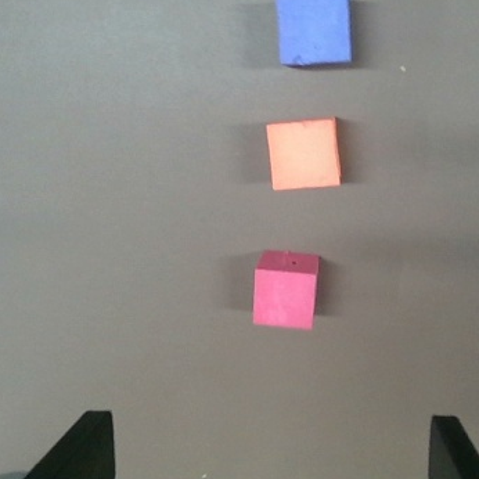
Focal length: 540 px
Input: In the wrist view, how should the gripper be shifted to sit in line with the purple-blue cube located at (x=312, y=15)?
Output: 0.6 inches right, 9.0 inches up.
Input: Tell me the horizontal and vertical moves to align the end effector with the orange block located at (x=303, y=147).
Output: 0.3 inches right, 4.7 inches up.
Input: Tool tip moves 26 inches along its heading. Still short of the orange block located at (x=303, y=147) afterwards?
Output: No.
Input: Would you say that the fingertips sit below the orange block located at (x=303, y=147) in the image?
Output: Yes.
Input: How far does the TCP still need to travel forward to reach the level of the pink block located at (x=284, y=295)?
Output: 14.3 inches.
